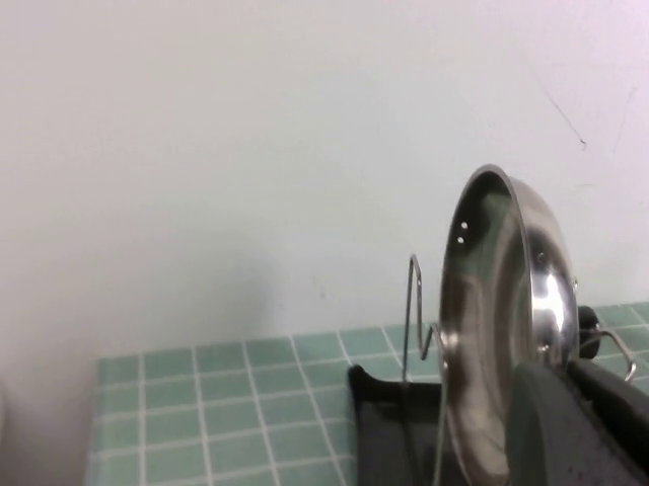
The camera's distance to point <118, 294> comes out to 0.599 m.
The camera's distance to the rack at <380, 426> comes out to 0.556 m.
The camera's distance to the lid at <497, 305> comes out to 0.451 m.
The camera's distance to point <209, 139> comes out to 0.543 m.
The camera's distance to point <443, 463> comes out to 0.509 m.
